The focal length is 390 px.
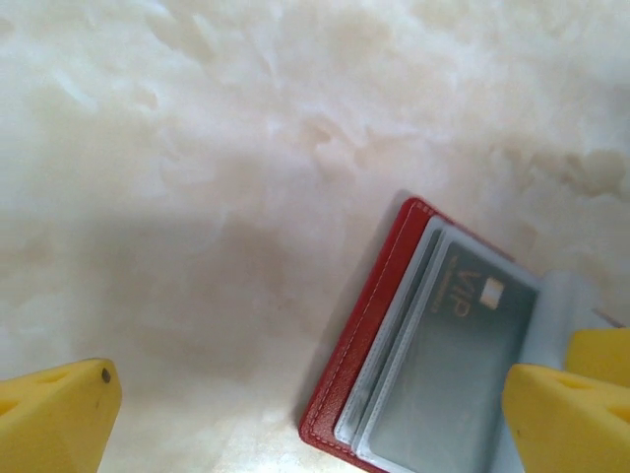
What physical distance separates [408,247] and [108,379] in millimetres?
114

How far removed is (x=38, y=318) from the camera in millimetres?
127

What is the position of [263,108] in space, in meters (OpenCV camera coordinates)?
(-0.018, -0.053, 0.156)

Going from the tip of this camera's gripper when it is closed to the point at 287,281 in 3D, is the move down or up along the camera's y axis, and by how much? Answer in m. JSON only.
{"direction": "up", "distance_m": 0.018}

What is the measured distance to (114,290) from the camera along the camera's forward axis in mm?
134

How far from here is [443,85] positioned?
179 millimetres

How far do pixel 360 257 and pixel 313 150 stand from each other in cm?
4.8

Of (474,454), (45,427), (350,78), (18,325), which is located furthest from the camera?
(350,78)

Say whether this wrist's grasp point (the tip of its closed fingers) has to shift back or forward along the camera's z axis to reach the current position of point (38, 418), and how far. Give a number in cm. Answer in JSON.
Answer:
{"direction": "back", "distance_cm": 2.6}

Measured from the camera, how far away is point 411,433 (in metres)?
0.143

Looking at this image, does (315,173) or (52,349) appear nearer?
(52,349)

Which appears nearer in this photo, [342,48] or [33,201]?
[33,201]

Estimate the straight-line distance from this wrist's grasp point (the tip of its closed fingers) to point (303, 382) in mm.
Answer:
55

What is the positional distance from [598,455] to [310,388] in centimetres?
9.5

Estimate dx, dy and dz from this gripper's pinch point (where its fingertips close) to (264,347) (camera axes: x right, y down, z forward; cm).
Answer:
(-1.7, 0.6, 5.0)

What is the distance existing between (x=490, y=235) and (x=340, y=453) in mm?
112

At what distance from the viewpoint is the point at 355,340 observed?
0.148 m

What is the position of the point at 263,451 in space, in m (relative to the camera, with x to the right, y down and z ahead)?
(-0.016, 0.076, 0.138)

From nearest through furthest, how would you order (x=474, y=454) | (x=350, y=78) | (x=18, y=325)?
(x=18, y=325)
(x=474, y=454)
(x=350, y=78)

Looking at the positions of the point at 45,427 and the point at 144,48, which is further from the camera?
the point at 144,48

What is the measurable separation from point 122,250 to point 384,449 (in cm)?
11.8

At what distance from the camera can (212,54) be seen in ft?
0.506

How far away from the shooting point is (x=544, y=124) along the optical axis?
0.625 feet

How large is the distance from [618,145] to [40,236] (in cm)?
26.8

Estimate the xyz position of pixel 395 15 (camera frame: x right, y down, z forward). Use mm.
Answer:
(40, -104, 178)

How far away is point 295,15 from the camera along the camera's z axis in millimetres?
165

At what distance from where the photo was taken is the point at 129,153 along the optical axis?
0.141m
